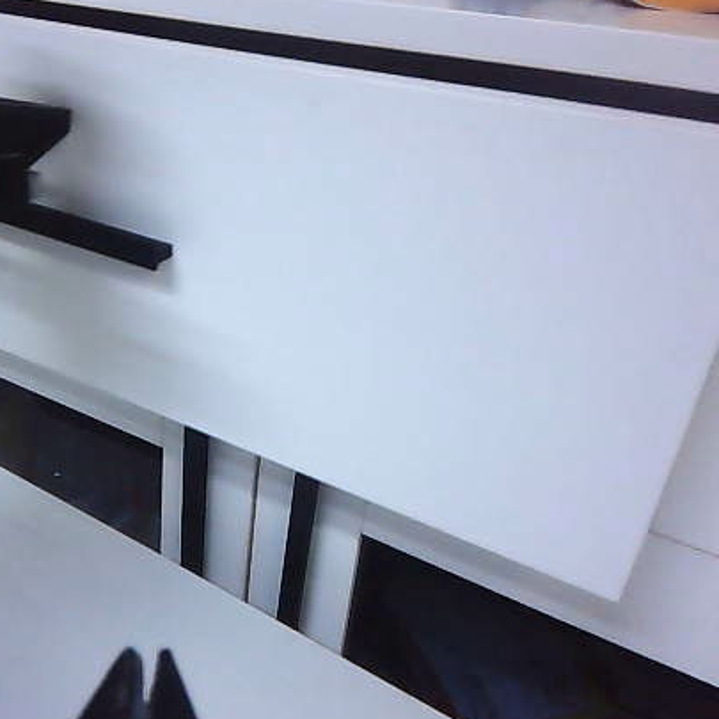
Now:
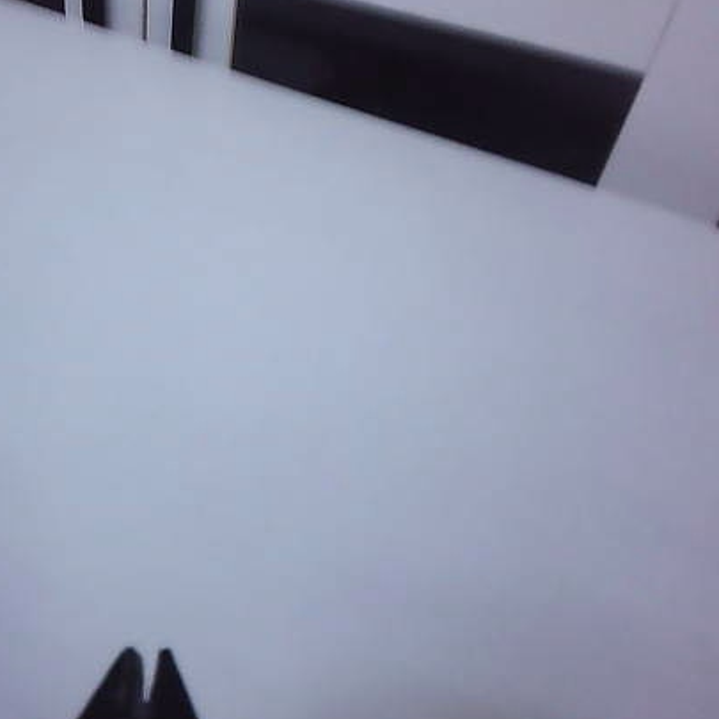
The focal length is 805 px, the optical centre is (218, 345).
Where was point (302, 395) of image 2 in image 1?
out of view
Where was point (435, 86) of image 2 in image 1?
[617, 705]
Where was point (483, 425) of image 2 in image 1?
out of view
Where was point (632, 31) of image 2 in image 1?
out of view
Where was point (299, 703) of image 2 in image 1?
out of view
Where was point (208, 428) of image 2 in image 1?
out of view
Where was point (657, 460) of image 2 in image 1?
out of view
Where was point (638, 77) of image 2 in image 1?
out of view
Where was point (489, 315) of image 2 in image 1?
out of view
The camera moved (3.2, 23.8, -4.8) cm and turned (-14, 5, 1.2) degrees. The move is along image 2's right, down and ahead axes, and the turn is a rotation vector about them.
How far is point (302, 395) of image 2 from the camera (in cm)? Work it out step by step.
Same point in image 1: out of view, so can't triangulate
Estimated depth ≈ 30.4 cm
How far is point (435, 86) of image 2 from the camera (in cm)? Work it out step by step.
Same point in image 1: (617, 705)
Lens distortion: small
Corrected for the turn = (617, 705) rotated by (14, -5, -1.2) degrees = (513, 473)
Disparity in y = 473 − 86 = 387 px
Pixels from centre = 473 − 345 = 128 px
Depth = (focal length × move down − pixels from centre × move ahead) ÷ disparity = (805 × 23.8 − 128 × (-4.8)) ÷ 387 = (19159 − (-614.4)) ÷ 387 = 19773.4 ÷ 387 = 51.1 cm
